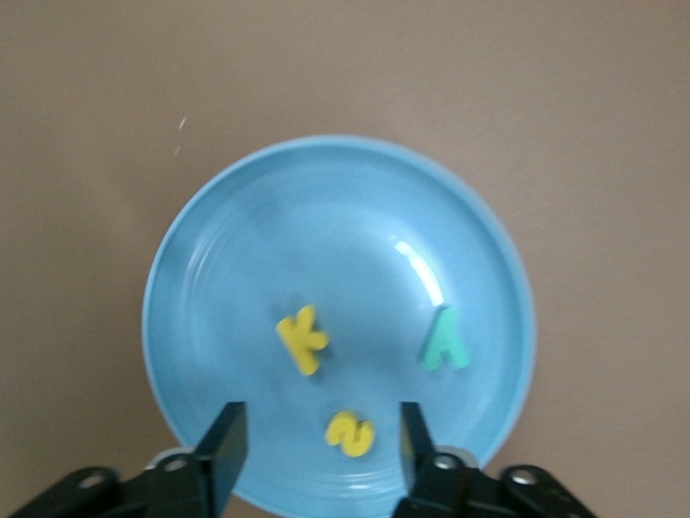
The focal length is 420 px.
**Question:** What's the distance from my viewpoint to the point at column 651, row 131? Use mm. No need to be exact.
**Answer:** 213 millimeters

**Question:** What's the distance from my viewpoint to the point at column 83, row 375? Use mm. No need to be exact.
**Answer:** 256 millimeters

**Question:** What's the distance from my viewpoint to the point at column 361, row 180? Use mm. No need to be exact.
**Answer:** 219 millimeters

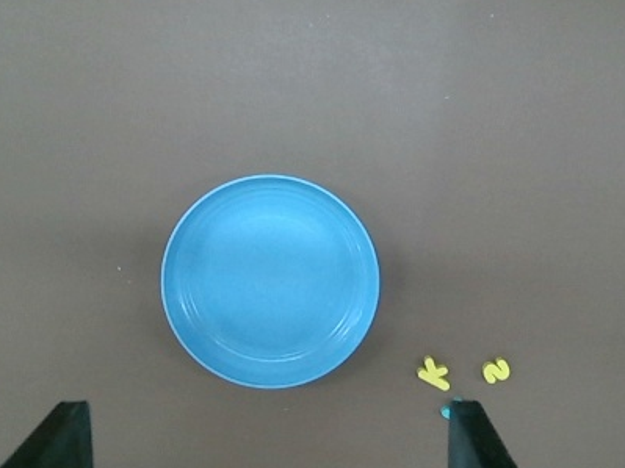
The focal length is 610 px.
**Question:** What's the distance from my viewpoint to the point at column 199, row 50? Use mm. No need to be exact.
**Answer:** 546 millimeters

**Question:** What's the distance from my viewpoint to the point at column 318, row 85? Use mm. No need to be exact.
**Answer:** 554 millimeters

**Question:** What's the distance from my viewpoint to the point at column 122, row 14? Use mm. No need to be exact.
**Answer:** 539 millimeters

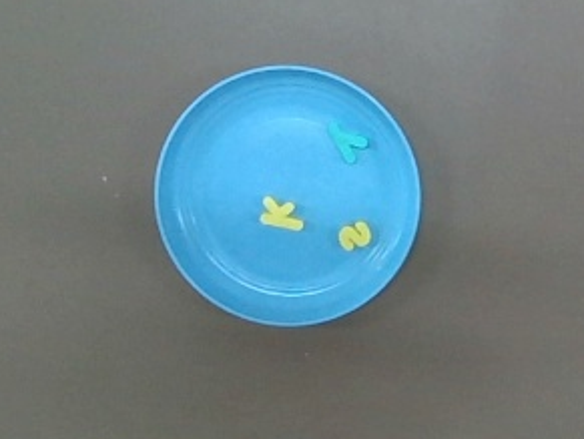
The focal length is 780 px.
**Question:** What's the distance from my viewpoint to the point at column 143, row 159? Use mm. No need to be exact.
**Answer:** 618 millimeters

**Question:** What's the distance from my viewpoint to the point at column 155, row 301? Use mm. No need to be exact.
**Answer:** 639 millimeters

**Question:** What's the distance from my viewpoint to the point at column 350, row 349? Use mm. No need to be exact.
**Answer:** 632 millimeters

